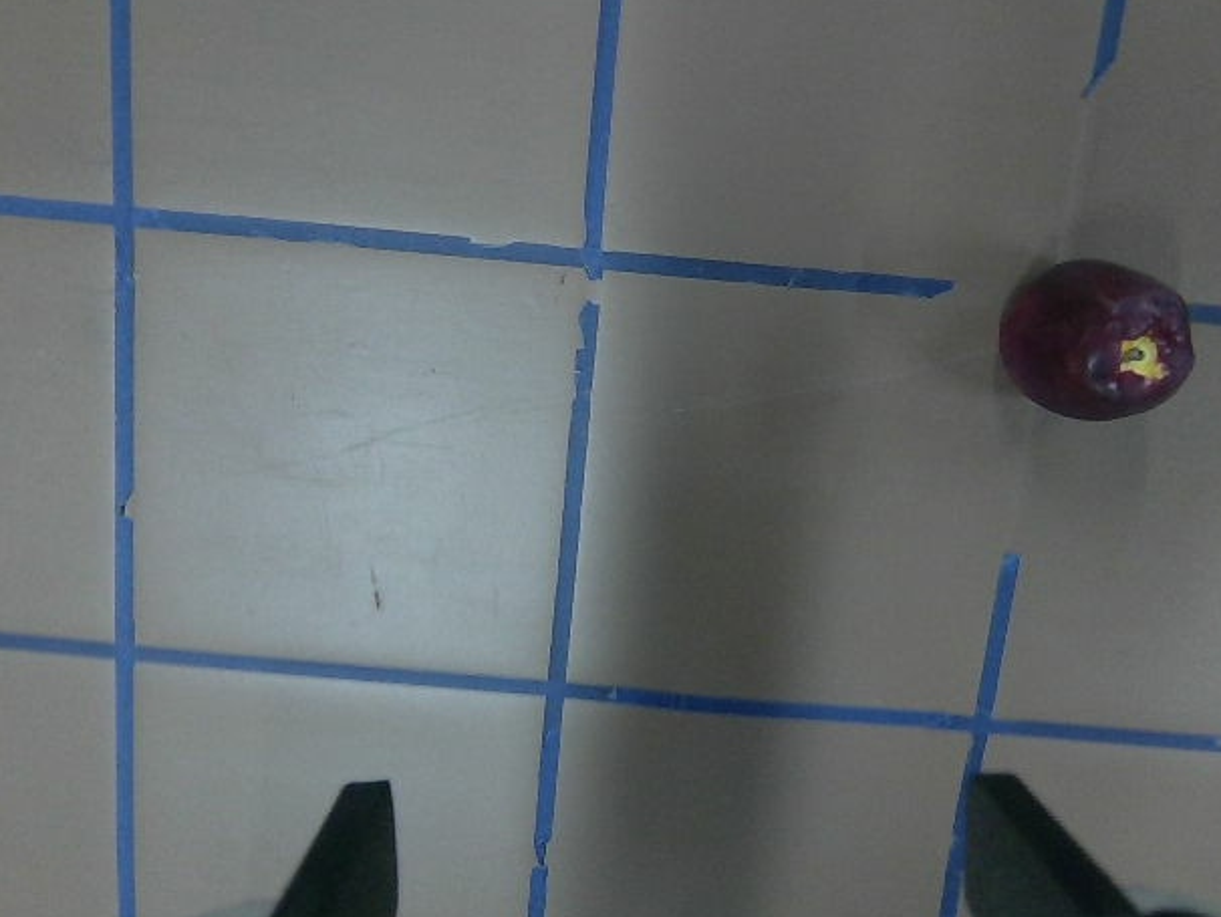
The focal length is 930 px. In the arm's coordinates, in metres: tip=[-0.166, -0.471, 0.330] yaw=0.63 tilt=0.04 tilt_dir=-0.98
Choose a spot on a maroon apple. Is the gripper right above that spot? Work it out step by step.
Maroon apple: pixel (1095, 335)
Going straight down, the gripper lands at: (630, 472)
Gap right in the picture ≈ 0.204 m
Gap up in the picture ≈ 0.070 m
Picture right, in the arm's axes = (cos(yaw), sin(yaw)) = (cos(0.63), sin(0.63)) = (0.808, 0.589)
Picture up, in the arm's axes = (-sin(yaw), cos(yaw)) = (-0.589, 0.808)
Move = gap right × picture right + gap up × picture up = 0.204 × (0.808, 0.589) + 0.070 × (-0.589, 0.808) = (0.124, 0.177) m
Target = tip + move = (-0.166, -0.471) + (0.124, 0.177) = (-0.042, -0.294) m
Length of the move = √(0.124² + 0.177²) = 0.216 m
Lined up (within 0.02 m)? 0.216 ≥ 0.02, so no
